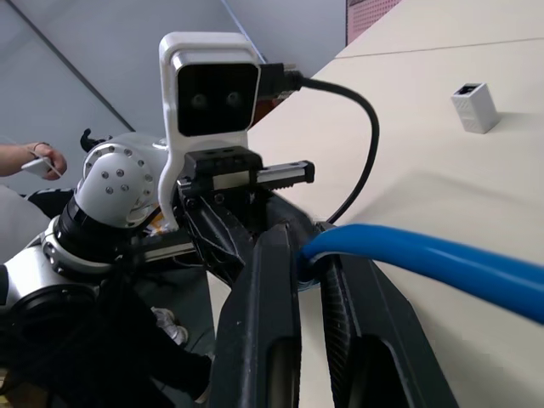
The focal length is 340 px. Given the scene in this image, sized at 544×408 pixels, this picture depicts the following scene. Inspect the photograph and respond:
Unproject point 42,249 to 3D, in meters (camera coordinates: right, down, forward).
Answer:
(-0.178, 0.033, 0.256)

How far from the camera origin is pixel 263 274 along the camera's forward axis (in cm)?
7.0

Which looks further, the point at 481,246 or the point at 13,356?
the point at 13,356

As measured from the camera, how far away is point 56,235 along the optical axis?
0.821 feet

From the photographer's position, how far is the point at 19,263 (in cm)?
25.5

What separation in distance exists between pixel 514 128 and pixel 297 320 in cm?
25.0

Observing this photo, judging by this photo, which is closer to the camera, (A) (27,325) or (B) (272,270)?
(B) (272,270)

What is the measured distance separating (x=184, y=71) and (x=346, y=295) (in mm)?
119

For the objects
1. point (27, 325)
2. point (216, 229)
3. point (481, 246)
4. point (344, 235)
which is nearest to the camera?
point (344, 235)

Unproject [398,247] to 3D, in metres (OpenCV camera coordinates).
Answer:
(0.021, 0.007, 0.056)

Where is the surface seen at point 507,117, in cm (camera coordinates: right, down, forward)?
(17.4, -6.6, 24.5)

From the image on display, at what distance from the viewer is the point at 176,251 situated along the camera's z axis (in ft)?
0.535

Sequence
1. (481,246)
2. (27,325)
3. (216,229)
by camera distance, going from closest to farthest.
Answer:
(216,229)
(481,246)
(27,325)

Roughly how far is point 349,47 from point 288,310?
0.638 meters

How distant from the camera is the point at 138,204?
0.239 meters

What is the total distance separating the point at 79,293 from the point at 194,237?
0.543ft

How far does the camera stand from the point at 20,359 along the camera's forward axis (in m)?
0.258

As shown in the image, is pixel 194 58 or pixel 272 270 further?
pixel 194 58

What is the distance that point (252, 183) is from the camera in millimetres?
166

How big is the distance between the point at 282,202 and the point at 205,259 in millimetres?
45

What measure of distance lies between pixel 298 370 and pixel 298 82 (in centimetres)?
14.6

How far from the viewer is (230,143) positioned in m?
0.180

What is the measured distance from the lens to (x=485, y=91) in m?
0.238
